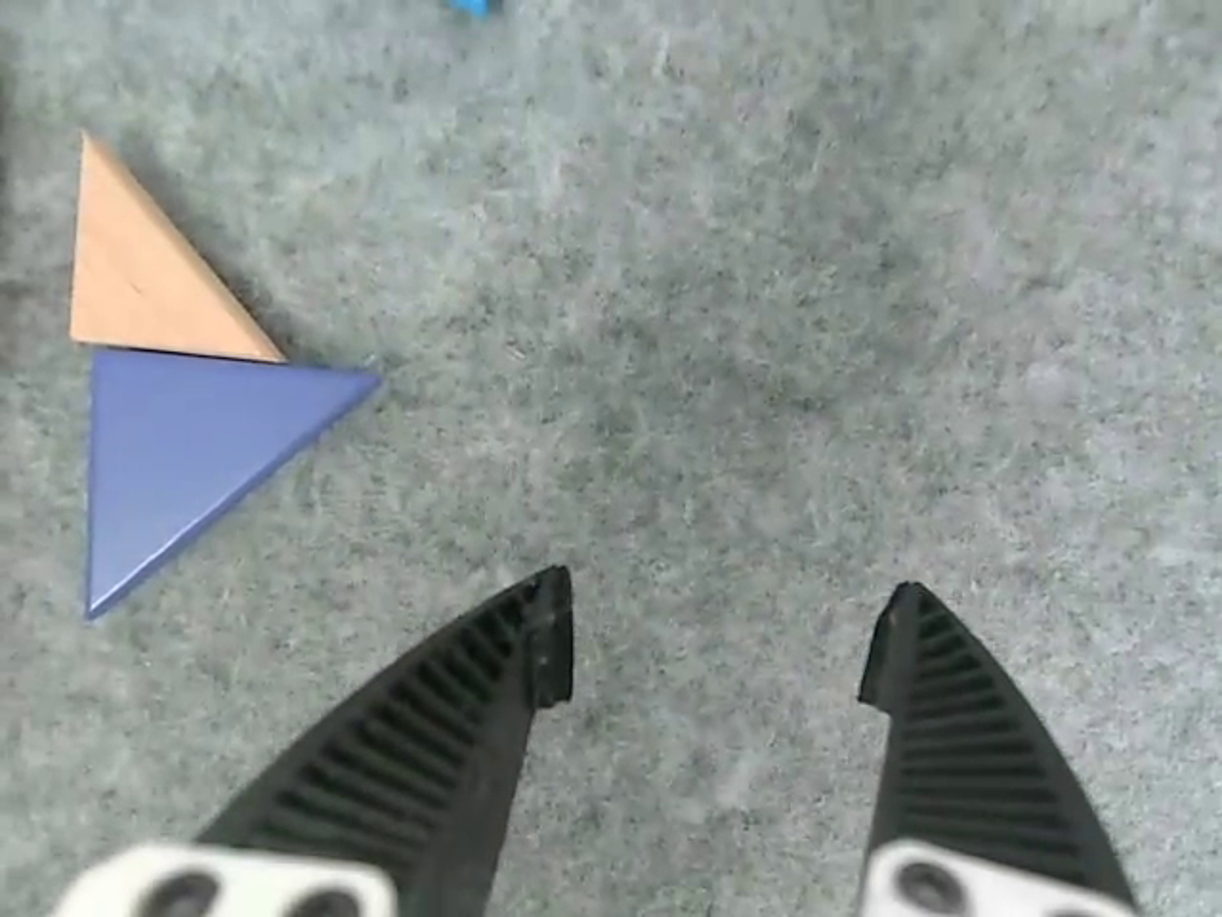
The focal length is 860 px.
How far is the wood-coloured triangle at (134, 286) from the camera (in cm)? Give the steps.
Physical size ≈ 2.5 cm
Opposite edges: (73, 338), (188, 241)
Apparent size = √((188 − 73)² + (338 − 241)²) = 150 px
Depth = focal length × physical size ÷ apparent size = 860 × 2.5 ÷ 150 = 14.3 cm
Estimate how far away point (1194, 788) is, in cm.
19.5
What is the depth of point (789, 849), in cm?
18.2
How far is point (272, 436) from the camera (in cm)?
15.2
